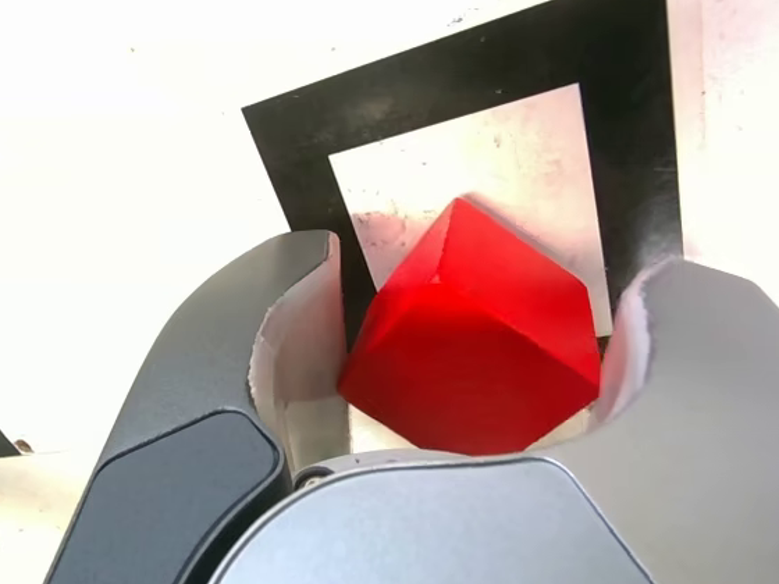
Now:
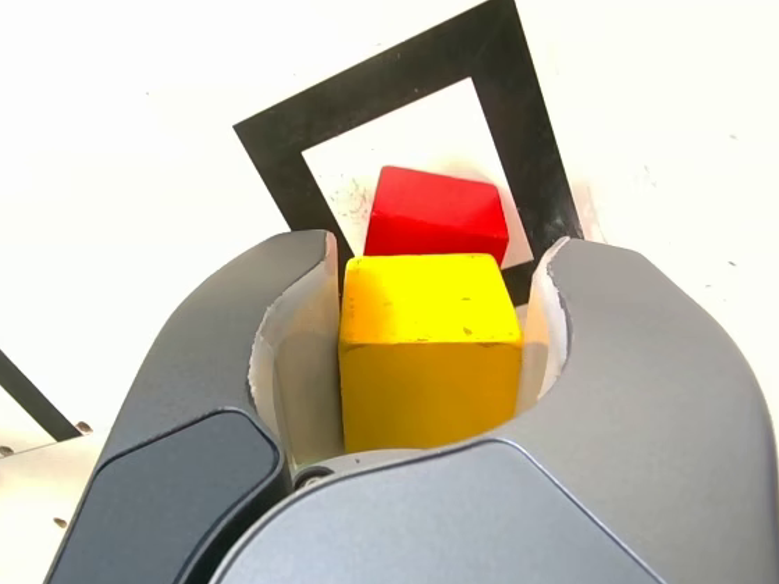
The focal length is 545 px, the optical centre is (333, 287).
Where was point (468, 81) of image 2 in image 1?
[573, 88]
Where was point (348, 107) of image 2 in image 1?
[401, 103]
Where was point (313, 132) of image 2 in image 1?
[349, 131]
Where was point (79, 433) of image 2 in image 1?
[18, 451]
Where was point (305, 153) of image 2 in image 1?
[333, 158]
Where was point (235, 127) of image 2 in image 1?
[245, 110]
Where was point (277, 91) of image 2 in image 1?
[307, 68]
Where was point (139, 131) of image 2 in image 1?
[118, 100]
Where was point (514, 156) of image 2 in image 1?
[616, 198]
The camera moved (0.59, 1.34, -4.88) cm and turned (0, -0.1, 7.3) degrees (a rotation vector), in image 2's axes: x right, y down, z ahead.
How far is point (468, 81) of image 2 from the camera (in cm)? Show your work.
Match in image 1: (573, 88)
Lens distortion: small
With the camera's turn undone = (573, 88) rotated by (0, 0.1, -7.3) degrees = (547, 59)
Disparity in x = 547 - 468 = 79 px
Pixels from centre = 547 - 333 = 214 px
Depth = (focal length * move right - pixels from centre * move ahead) / disparity = (545 * 0.59 - 214 * (-4.88)) / 79 = (321.55 - (-1044.32)) / 79 = 1365.87 / 79 = 17.3 cm
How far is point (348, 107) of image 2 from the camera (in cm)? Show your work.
Match in image 1: (401, 103)
Lens distortion: small
With the camera's turn undone = (401, 103) rotated by (0, 0.1, -7.3) degrees = (378, 96)
Disparity in x = 378 - 348 = 30 px
Pixels from centre = 378 - 333 = 45 px
Depth = (focal length * move right - pixels from centre * move ahead) / disparity = (545 * 0.59 - 45 * (-4.88)) / 30 = (321.55 - (-219.6)) / 30 = 541.15 / 30 = 18.0 cm
